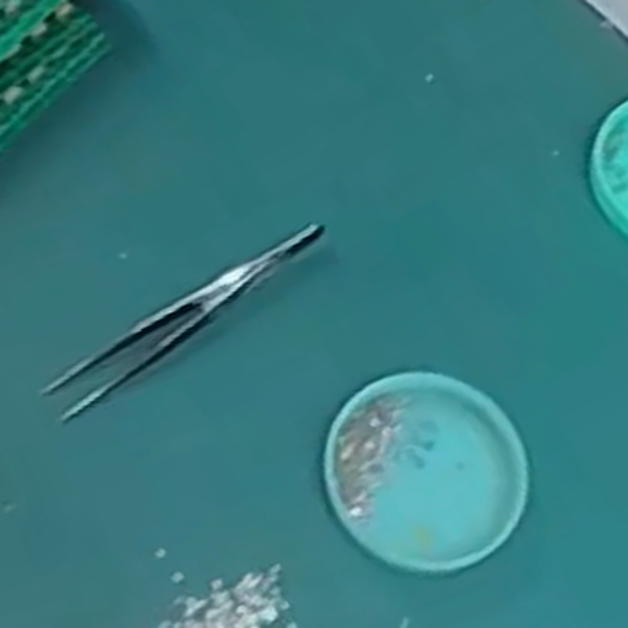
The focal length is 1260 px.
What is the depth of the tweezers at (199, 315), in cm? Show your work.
Edges: (74, 402), (323, 233)
Physical size across the line of sight ~ 11.0 cm
Size in pixels = sqrt((323 - 74)**2 + (402 - 233)**2) = 301 px
Depth = focal length * physical size / size in pixels = 1260 * 11.0 / 301 = 46.0 cm
